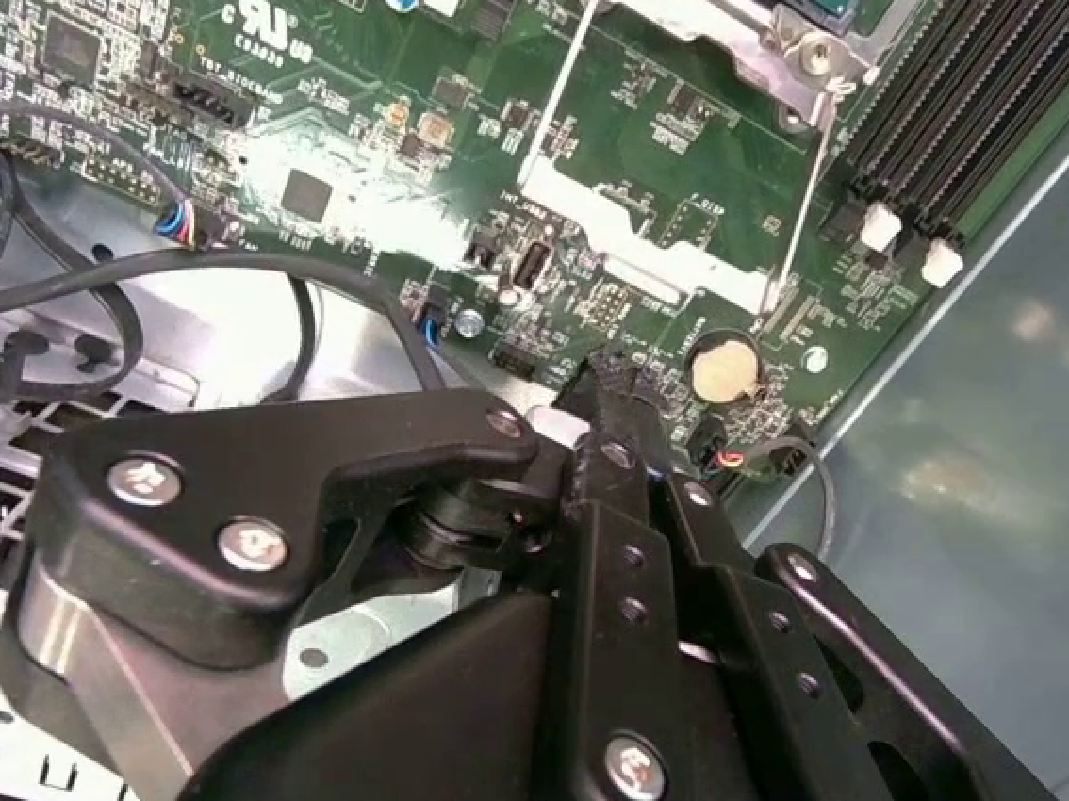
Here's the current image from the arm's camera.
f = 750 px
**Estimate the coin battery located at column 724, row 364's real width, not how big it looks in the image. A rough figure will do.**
2cm

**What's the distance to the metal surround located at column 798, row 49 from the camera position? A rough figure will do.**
17cm

